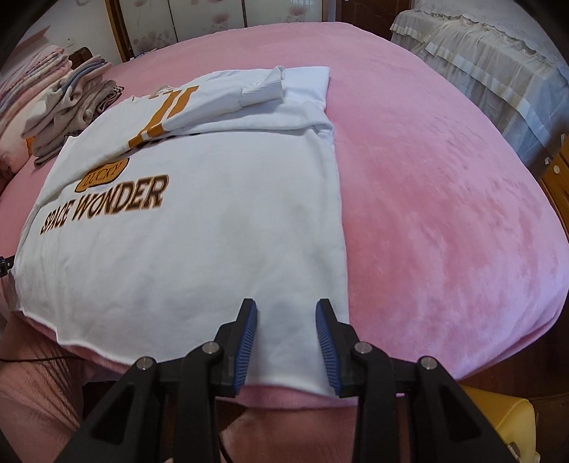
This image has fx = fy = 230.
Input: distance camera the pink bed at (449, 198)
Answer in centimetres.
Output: 15.0
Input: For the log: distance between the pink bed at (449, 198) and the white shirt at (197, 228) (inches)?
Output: 7.8
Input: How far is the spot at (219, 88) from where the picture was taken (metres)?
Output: 0.265
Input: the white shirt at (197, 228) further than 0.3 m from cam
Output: No
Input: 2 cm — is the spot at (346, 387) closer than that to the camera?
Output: No
